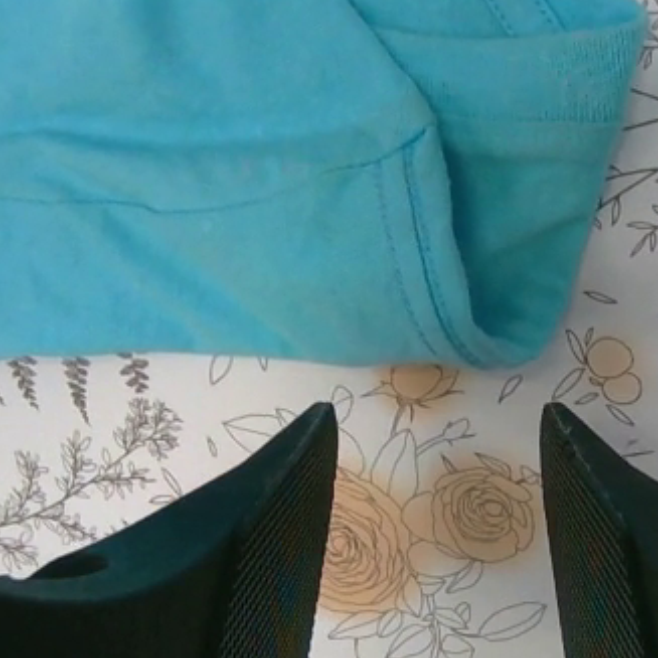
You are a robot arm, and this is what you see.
How far ahead of the fingertips is the teal fabric seen at (x=262, y=91), measured along the gripper's pointing direction (cm)? Leave out the unit.
Answer:
7.3
how much do we shift the wrist sideways to center the fingers on the teal fabric seen at (x=262, y=91)
I need it in cm. Leave out the unit. Use signs: + is right.
Answer:
-4.0
